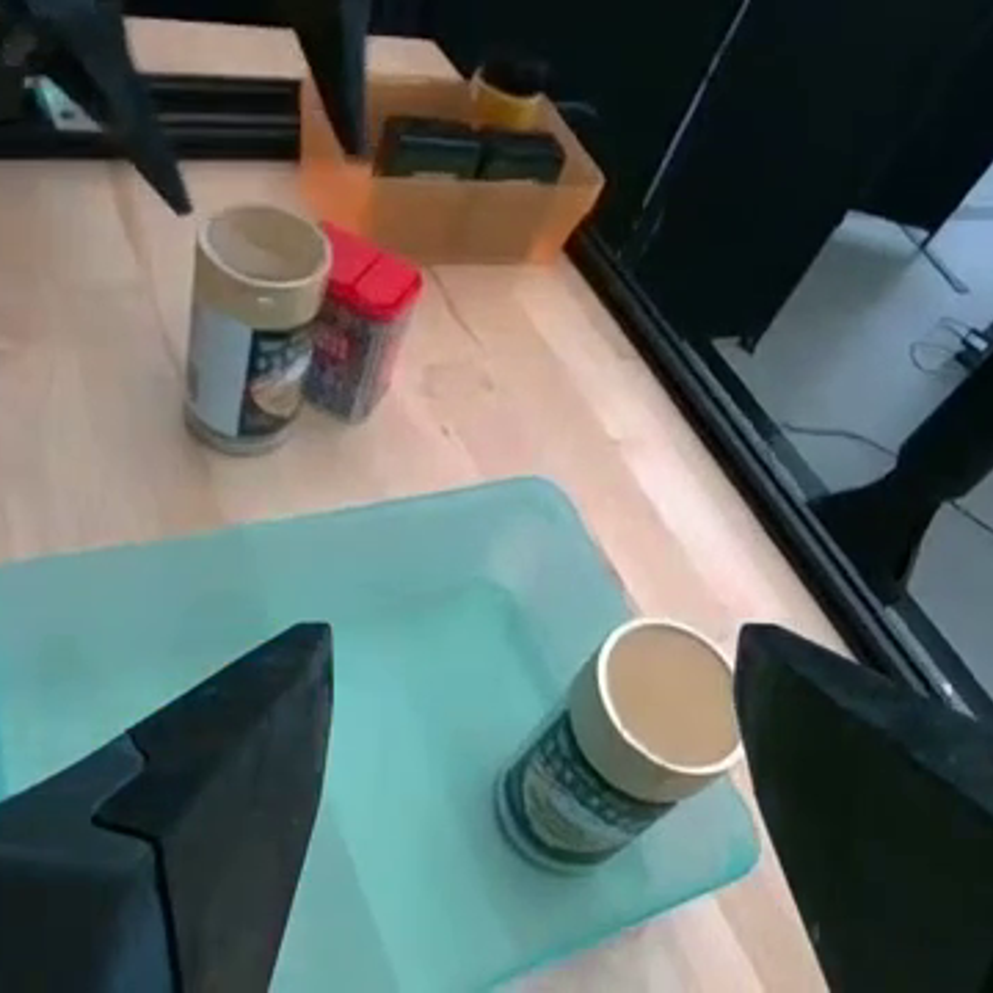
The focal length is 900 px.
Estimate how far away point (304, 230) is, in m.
0.399
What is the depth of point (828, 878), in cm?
8.4
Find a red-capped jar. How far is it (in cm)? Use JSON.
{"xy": [373, 277], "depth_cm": 44.0}
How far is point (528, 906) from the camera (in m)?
0.354
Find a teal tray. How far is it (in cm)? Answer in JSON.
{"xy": [459, 583], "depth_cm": 43.5}
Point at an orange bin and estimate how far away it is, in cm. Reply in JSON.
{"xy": [434, 219], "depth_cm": 56.6}
